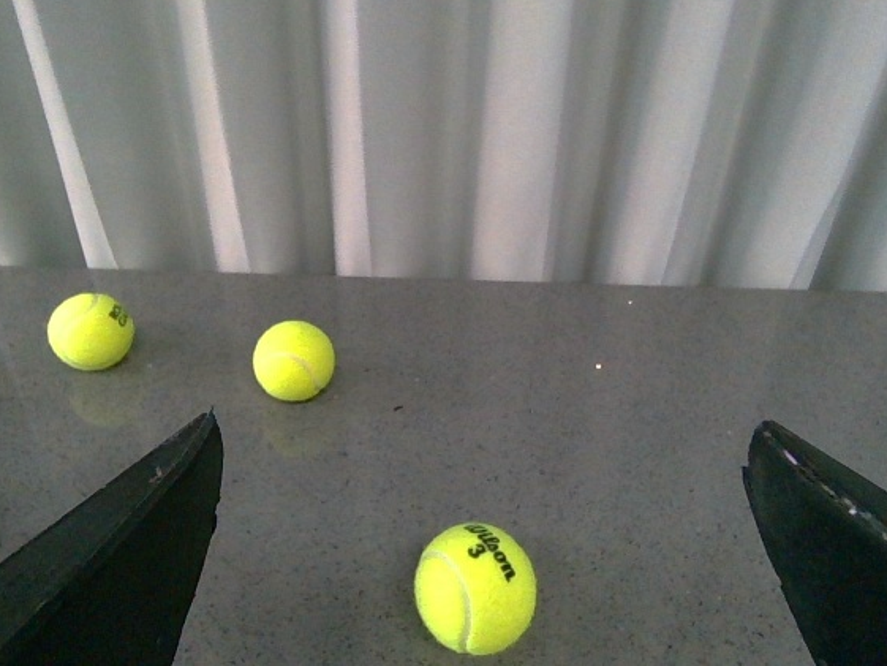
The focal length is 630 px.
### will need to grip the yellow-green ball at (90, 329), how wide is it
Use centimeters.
7.0

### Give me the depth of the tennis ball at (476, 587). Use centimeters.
32.3

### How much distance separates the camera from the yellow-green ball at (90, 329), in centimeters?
54.0

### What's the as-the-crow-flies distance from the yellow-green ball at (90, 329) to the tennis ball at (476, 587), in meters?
0.400

